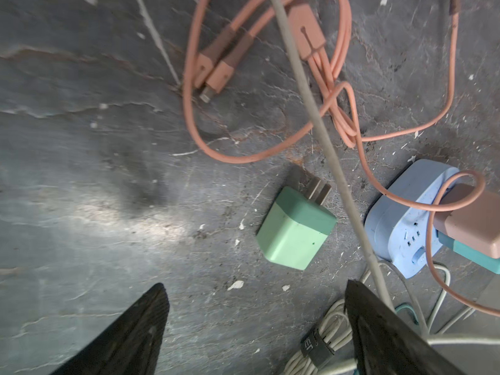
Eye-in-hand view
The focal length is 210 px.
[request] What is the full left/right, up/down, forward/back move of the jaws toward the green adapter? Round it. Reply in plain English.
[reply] 1 inch right, 0 inches up and 2 inches forward in the hand's frame.
